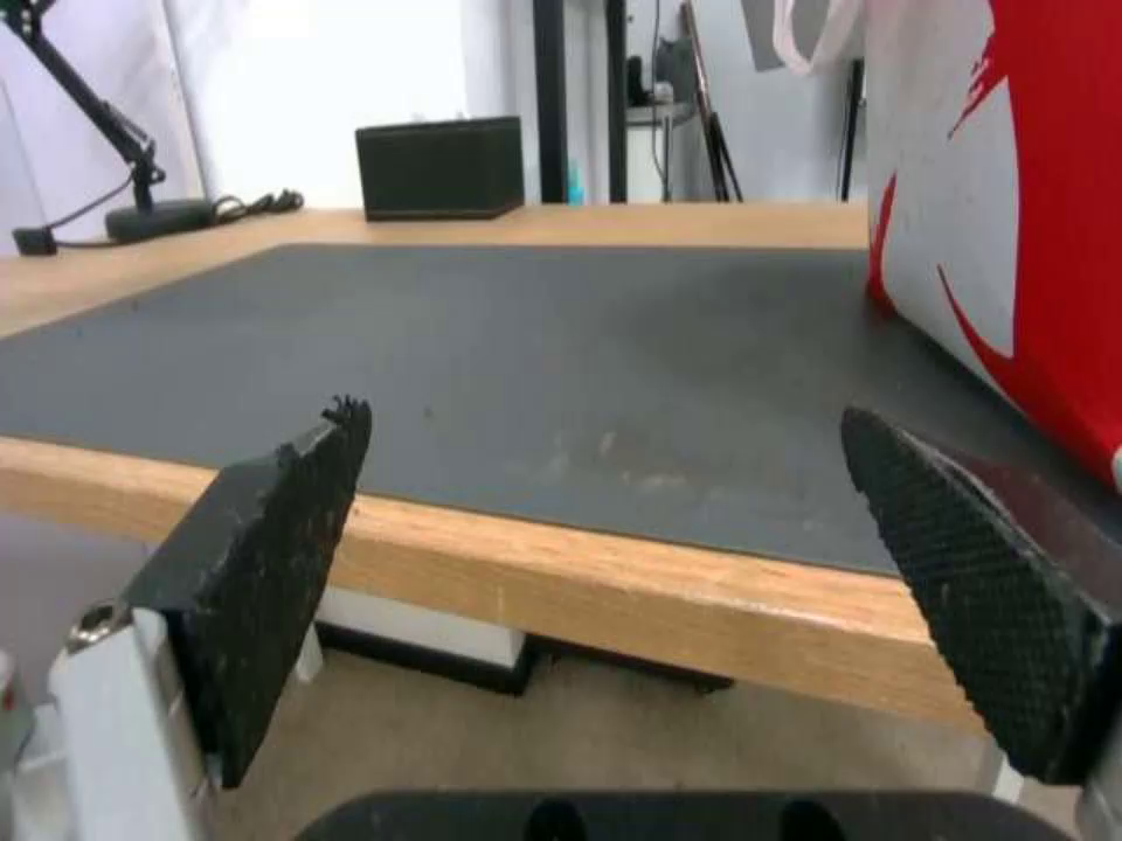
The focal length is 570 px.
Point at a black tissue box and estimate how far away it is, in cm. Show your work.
Position in the image: (427, 171)
Opposite edges: (361, 177), (522, 165)
Apparent size = √((522 − 361)² + (177 − 165)²) = 161 px
Real size ≈ 22.7 cm
Distance from the camera = focal length × real size / apparent size = 570 × 22.7 / 161 = 80.4 cm
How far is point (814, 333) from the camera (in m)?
0.358
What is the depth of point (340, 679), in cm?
126.5
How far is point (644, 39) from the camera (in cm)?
269.5
